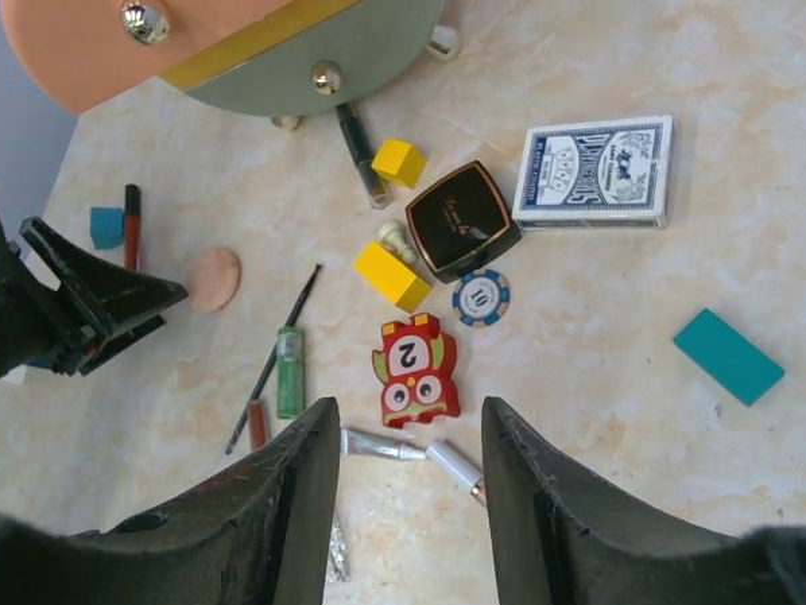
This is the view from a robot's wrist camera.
Would the gripper still be short of the blue block at 737,364 after advancing 20 cm in the direction it points? Nope
Relative to the hand, does the blue block at 737,364 fall on the left or right? Right
